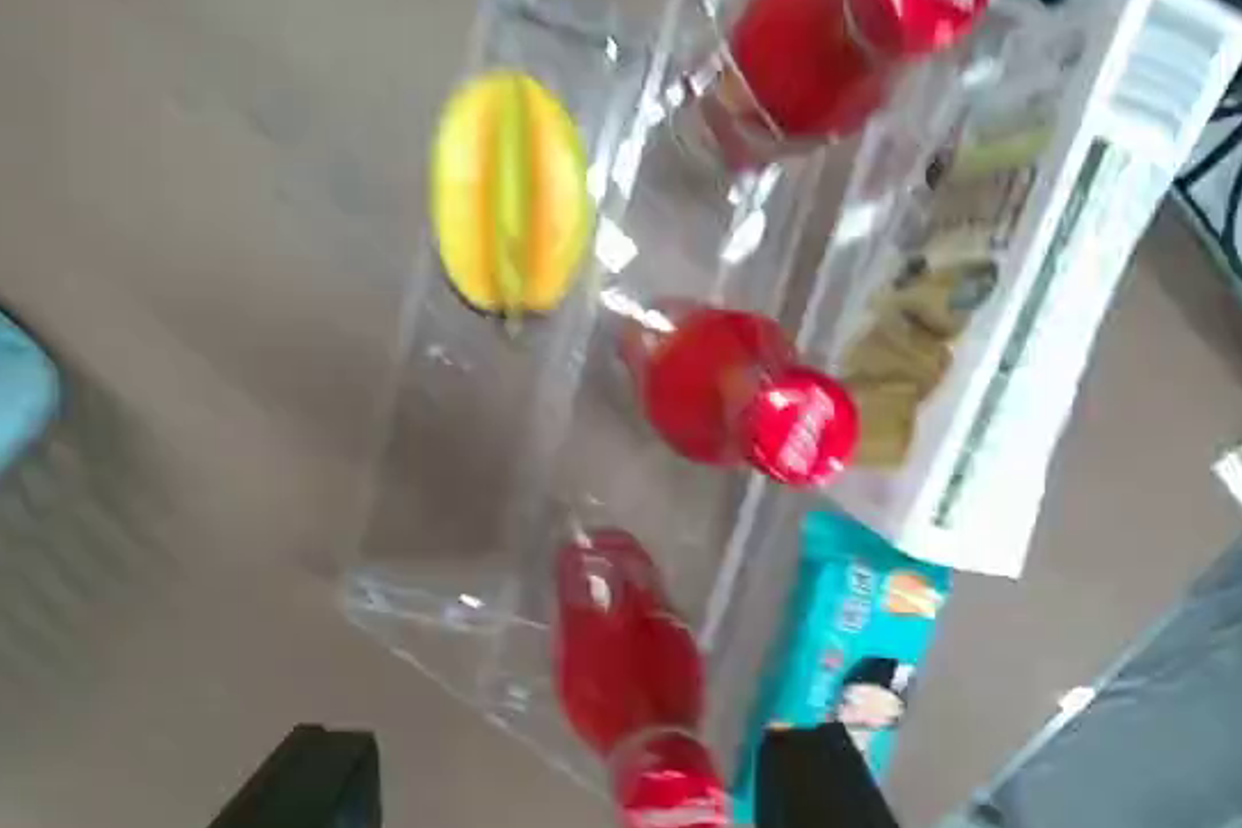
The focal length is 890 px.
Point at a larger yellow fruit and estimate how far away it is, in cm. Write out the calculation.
Position in the image: (509, 159)
Edges: (512, 72), (512, 324)
Apparent size = 324 - 72 = 252 px
Actual size ≈ 10.9 cm
Depth = focal length × actual size / apparent size = 890 × 10.9 / 252 = 38.5 cm
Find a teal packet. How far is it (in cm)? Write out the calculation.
Position in the image: (865, 604)
Edges: (766, 662), (906, 700)
Apparent size = √((906 - 766)² + (700 - 662)²) = 145 px
Actual size ≈ 5.0 cm
Depth = focal length × actual size / apparent size = 890 × 5.0 / 145 = 30.7 cm
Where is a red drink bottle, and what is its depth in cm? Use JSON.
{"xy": [819, 42], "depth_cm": 23.6}
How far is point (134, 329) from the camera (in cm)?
42.4
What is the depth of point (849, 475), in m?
0.266
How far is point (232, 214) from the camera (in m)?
0.420
